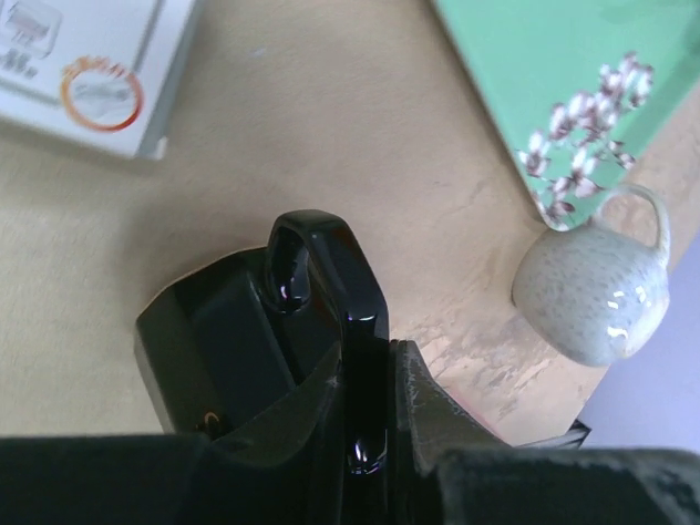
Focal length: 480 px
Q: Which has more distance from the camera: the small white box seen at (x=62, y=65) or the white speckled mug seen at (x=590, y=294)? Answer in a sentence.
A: As for the white speckled mug seen at (x=590, y=294) and the small white box seen at (x=62, y=65), the farther away is the white speckled mug.
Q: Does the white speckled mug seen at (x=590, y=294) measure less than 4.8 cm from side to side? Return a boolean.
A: False
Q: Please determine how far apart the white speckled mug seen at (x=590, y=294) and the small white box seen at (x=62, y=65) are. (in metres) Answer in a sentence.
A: A string stretched from the white speckled mug seen at (x=590, y=294) to the small white box seen at (x=62, y=65) would measure 0.286 m.
